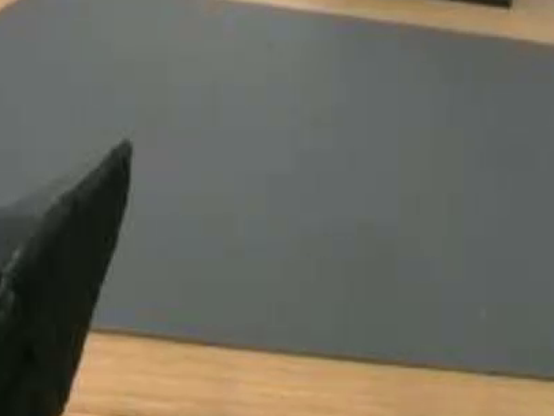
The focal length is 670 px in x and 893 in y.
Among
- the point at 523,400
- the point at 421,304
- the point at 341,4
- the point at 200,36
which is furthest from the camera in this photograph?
the point at 341,4

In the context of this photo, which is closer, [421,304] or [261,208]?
[421,304]

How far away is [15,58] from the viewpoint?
405mm

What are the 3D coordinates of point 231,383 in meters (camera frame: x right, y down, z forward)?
(-0.014, 0.041, 0.211)

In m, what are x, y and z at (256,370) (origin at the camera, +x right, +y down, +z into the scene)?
(-0.006, 0.039, 0.216)

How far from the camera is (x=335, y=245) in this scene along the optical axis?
0.271 meters

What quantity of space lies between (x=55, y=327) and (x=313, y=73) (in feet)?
1.151

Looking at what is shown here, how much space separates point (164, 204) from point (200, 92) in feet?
0.393

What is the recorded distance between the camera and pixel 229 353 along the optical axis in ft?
0.721

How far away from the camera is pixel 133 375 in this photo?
0.209m

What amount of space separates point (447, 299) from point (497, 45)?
0.350 meters

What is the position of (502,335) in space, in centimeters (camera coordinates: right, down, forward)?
(8.2, 3.5, 23.6)

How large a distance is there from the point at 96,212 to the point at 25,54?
0.324 meters

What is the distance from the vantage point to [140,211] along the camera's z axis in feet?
0.909

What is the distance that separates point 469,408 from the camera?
0.209 meters

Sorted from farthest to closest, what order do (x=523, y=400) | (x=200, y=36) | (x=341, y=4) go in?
(x=341, y=4) → (x=200, y=36) → (x=523, y=400)

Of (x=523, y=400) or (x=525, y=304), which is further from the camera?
(x=525, y=304)

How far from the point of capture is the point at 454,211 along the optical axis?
304 mm

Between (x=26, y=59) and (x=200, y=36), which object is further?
(x=200, y=36)

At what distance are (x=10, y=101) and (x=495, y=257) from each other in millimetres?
248

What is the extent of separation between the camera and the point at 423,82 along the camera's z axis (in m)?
0.449

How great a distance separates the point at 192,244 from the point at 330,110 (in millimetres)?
152

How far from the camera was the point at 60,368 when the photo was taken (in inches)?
4.25
